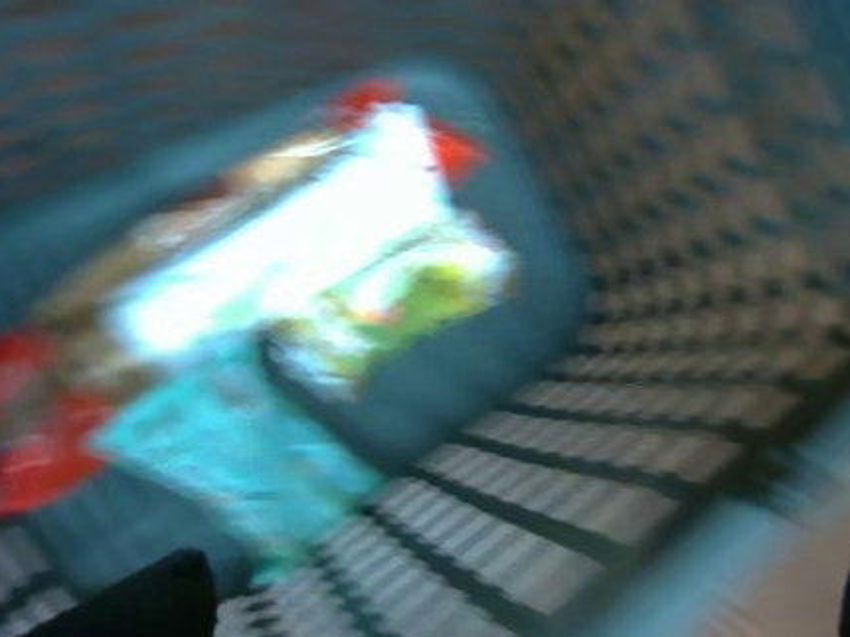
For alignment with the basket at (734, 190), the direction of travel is right.
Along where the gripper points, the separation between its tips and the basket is 0.265 m.
